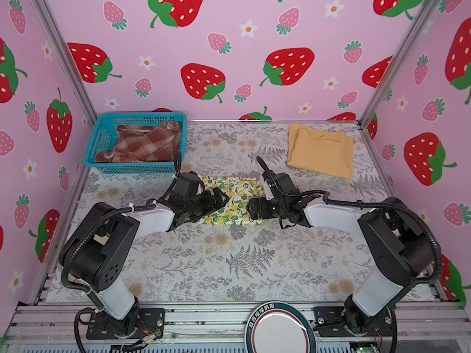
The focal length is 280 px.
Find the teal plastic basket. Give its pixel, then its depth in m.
(105, 131), 1.134 m
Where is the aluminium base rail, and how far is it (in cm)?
(433, 333), 74.0 cm
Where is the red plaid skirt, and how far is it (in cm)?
(157, 143), 110.7 cm
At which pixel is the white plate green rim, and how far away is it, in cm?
(276, 331), 74.0 cm
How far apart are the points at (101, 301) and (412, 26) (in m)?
1.19
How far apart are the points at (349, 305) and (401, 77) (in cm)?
82.8
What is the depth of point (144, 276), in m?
0.84
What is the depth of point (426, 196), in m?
0.90
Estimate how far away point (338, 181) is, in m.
1.05
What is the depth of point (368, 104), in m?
1.21
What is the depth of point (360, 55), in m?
1.04
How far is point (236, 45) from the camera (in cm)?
99.7
